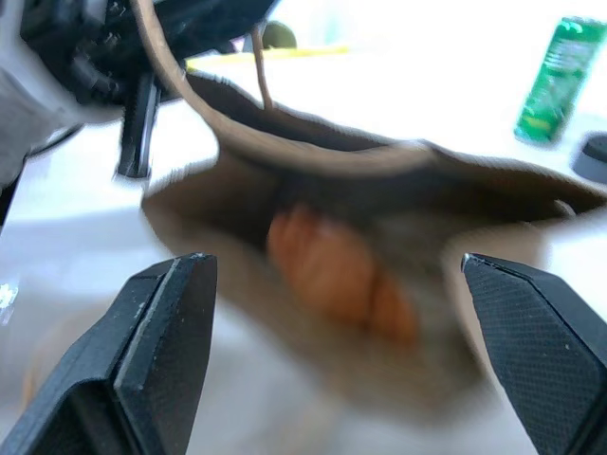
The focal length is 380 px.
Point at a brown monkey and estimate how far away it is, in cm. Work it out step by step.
Pixel: (338, 270)
Edges: (284, 213), (388, 340)
Size in the image = √((388 − 284)² + (340 − 213)²) = 164 px
Physical size ≈ 8.7 cm
Depth = focal length × physical size ÷ size in the image = 380 × 8.7 ÷ 164 = 20.2 cm
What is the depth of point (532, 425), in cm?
7.3
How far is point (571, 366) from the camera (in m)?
0.062
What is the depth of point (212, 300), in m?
0.094
